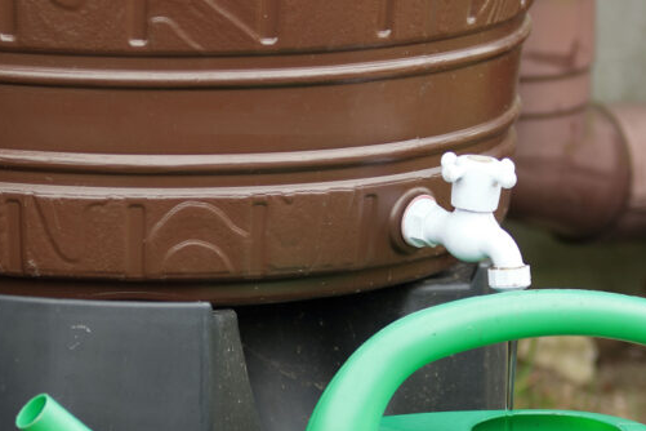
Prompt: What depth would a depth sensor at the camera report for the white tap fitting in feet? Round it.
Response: 5 ft

